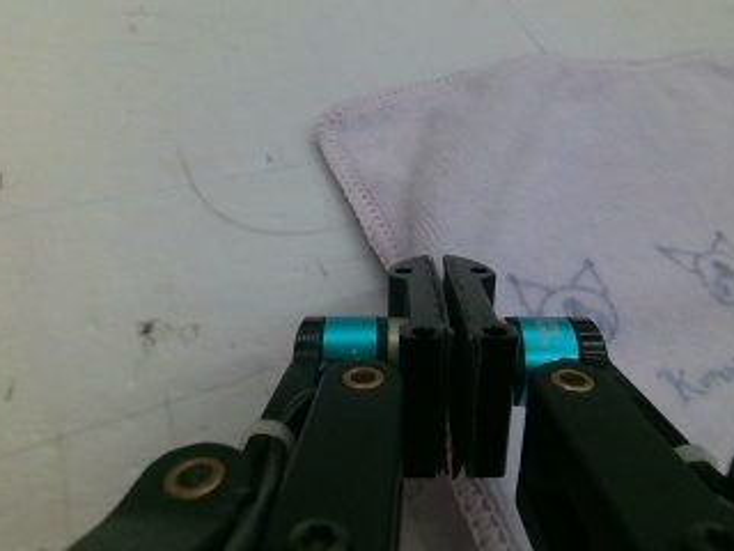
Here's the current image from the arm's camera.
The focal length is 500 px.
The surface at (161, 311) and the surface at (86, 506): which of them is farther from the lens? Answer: surface at (161, 311)
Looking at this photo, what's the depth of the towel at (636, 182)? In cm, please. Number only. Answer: 16.5
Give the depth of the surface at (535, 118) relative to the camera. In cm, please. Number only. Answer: 17.3
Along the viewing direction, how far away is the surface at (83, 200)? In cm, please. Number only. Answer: 12.6
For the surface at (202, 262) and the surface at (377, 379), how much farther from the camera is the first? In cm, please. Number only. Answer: 5.1
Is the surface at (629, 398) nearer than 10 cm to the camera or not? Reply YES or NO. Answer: YES
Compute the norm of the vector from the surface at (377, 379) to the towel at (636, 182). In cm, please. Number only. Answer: 13.9
